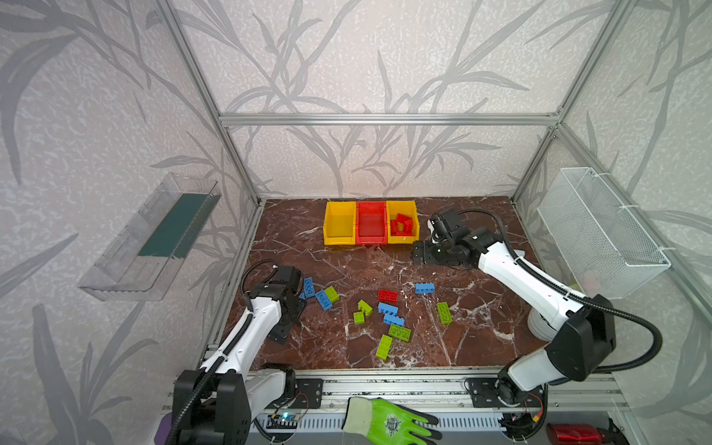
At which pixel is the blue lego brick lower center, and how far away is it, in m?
(388, 318), 0.857 m
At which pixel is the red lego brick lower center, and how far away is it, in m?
(391, 297), 0.922 m
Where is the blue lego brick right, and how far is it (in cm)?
(421, 288), 93.2 cm
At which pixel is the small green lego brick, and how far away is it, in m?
(358, 318), 0.874 m
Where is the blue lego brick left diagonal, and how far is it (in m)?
(325, 302), 0.903 m
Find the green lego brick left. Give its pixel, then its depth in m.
(330, 292), 0.930 m
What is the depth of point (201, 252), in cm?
90.4
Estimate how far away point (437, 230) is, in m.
0.67
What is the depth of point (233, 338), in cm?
46.6
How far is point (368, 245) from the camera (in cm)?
107.6
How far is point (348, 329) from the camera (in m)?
0.86
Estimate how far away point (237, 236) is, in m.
1.13
